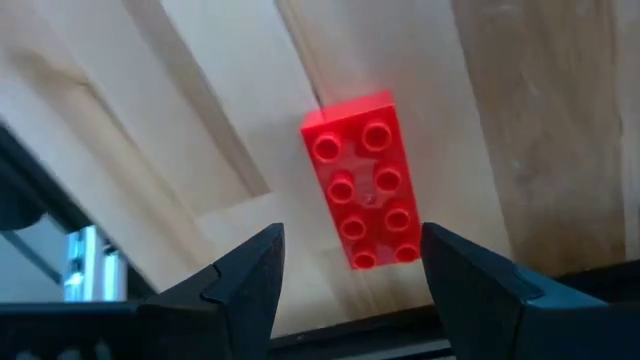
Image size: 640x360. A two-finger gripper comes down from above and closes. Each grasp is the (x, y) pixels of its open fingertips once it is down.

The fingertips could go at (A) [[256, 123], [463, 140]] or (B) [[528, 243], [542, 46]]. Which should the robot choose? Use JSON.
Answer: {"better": "A", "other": "misses"}

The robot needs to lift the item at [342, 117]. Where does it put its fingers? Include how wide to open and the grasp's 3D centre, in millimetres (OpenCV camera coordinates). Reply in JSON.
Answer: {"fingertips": [[305, 193], [439, 162]], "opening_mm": 53, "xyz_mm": [17, -1, 126]}

